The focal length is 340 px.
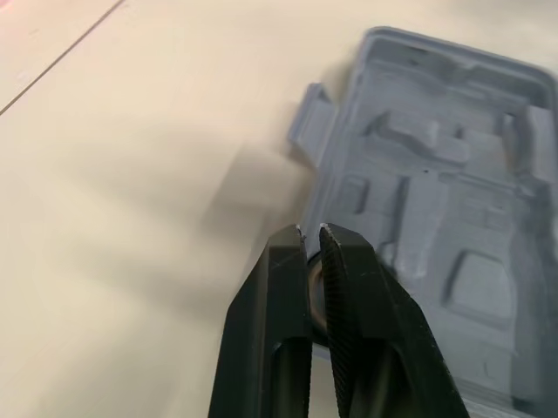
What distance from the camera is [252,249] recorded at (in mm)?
159

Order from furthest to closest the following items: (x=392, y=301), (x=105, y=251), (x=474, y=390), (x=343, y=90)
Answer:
1. (x=343, y=90)
2. (x=105, y=251)
3. (x=474, y=390)
4. (x=392, y=301)

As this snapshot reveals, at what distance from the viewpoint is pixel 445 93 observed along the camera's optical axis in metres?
0.206

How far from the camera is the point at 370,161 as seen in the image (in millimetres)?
177

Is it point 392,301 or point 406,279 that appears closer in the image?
point 392,301

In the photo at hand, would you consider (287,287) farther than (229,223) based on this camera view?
No

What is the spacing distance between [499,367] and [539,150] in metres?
0.119

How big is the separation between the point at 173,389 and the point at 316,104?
0.459 ft

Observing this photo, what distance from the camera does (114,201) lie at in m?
0.169

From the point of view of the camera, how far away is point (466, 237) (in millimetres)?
162

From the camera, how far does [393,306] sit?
6.3 cm

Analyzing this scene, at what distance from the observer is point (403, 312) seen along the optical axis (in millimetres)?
63

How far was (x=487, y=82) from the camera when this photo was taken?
0.209 m

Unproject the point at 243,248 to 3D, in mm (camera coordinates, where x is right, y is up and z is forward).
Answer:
(-17, -19, 159)

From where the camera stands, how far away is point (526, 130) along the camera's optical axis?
19.1 cm

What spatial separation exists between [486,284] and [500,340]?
2.3 centimetres

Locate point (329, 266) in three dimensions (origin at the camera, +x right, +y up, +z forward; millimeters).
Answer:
(12, -14, 82)

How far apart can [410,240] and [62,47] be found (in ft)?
0.800

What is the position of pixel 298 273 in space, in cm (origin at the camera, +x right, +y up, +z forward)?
(0.4, -1.3, 6.8)

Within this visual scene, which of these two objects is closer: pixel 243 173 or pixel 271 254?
pixel 271 254

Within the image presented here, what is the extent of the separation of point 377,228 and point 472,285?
48 mm

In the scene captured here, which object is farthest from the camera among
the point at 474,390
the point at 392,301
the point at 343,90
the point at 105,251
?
the point at 343,90

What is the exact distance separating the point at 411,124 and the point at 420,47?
0.211 ft
